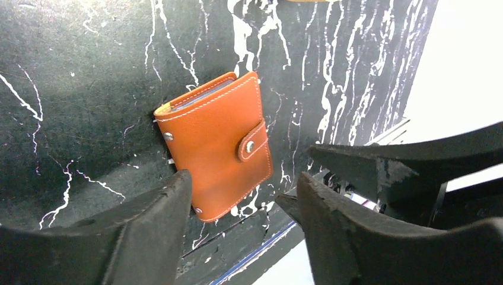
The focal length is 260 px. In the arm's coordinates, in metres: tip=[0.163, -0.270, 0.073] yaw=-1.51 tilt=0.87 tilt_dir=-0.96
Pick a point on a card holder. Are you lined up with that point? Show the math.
Card holder: at (210, 121)
Spot straight below the gripper: (199, 151)
Offset right in the image: about 0.009 m
Offset up in the image: about 0.019 m
Image right, in the arm's axes = (cos(yaw), sin(yaw)) = (cos(-1.51), sin(-1.51)) = (0.061, -0.998)
Image up, in the arm's axes = (-sin(yaw), cos(yaw)) = (0.998, 0.061)
Move = offset right * image right + offset up * image up = 0.009 * (0.061, -0.998) + 0.019 * (0.998, 0.061) = (0.020, -0.008) m
Goal = tip + move = (0.163, -0.270) + (0.020, -0.008) = (0.183, -0.278) m
Length of the move = sqrt(0.020^2 + (-0.008)^2) = 0.022 m
Lined up (within 0.02 m)? 0.022 >= 0.02, so no
